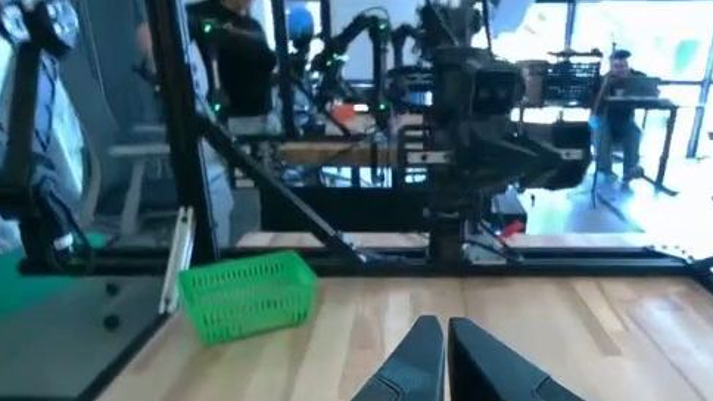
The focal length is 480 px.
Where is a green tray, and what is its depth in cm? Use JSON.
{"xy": [249, 295], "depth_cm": 55.3}
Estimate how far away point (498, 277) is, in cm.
71.5
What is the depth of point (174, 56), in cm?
59.8
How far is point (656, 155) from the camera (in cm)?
414.0
